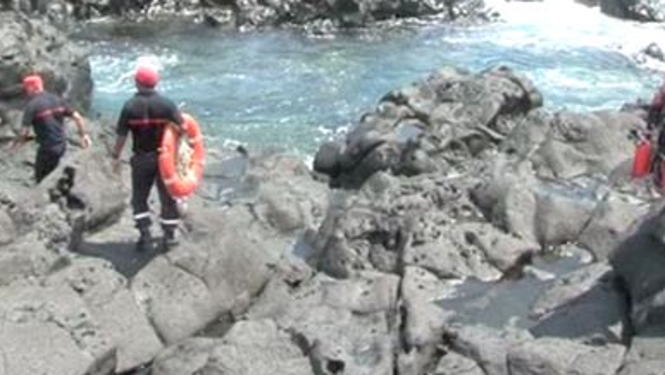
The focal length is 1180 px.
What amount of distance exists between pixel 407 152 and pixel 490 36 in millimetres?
15625

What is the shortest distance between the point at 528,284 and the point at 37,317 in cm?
556

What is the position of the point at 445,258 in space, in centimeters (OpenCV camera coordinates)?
(137, 87, 1441)

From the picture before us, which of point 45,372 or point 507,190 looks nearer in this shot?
point 45,372

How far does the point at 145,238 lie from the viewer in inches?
547

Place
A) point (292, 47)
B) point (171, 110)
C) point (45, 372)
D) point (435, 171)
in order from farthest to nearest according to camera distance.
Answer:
point (292, 47), point (435, 171), point (171, 110), point (45, 372)

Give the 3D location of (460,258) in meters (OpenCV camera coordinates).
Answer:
(1.56, 0.87, 14.44)

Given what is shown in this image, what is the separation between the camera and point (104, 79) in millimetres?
29490

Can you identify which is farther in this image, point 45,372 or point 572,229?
point 572,229

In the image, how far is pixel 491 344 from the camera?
438 inches

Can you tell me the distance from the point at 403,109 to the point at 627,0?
16612 mm

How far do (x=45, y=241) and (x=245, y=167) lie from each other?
7296mm

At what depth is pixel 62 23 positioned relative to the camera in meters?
35.1

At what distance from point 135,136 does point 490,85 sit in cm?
971

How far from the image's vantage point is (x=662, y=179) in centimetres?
1211

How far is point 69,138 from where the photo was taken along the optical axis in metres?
19.4

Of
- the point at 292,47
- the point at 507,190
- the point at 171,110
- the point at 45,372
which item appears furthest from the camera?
the point at 292,47

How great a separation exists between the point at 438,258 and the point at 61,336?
4.86 metres

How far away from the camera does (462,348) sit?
11.2 metres

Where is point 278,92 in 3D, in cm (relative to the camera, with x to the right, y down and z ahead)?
(-128, -226, 2791)

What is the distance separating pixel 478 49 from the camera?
32.5m

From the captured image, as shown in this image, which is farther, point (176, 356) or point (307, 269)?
point (307, 269)

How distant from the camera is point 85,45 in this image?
3291 centimetres
